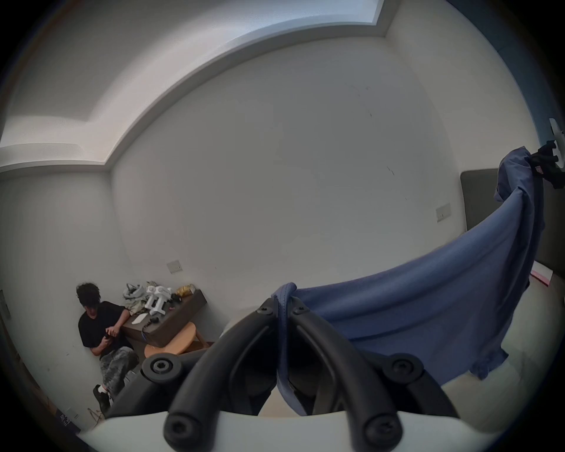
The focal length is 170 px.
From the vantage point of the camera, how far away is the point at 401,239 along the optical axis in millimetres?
940

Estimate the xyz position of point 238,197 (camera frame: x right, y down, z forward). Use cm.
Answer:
(-28.5, -18.9, 104.7)

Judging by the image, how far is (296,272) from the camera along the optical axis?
1.08m

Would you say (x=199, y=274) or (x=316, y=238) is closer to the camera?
(x=316, y=238)

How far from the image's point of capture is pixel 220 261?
3.782ft

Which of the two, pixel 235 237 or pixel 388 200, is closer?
pixel 388 200

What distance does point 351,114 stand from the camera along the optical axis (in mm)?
851

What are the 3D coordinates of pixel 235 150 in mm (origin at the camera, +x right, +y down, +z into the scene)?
(-312, -503, 996)

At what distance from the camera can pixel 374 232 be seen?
963 mm

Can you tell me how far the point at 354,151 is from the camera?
0.90 m

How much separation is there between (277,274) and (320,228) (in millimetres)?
422

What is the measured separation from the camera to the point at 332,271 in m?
1.05

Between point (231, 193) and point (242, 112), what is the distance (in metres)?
0.57

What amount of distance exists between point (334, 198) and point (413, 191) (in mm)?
565

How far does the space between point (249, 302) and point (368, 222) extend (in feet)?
3.35

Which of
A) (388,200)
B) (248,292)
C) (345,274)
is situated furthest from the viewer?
(248,292)

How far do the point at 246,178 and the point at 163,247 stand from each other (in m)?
0.98

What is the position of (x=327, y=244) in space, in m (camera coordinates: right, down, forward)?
(0.281, 0.109, 1.019)

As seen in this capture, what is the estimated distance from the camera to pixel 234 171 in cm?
102.1

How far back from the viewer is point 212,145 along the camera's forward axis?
3.318 feet

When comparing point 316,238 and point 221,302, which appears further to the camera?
point 221,302

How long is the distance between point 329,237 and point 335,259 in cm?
15.9

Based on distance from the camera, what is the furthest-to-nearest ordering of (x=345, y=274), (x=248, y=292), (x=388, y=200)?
(x=248, y=292) → (x=345, y=274) → (x=388, y=200)
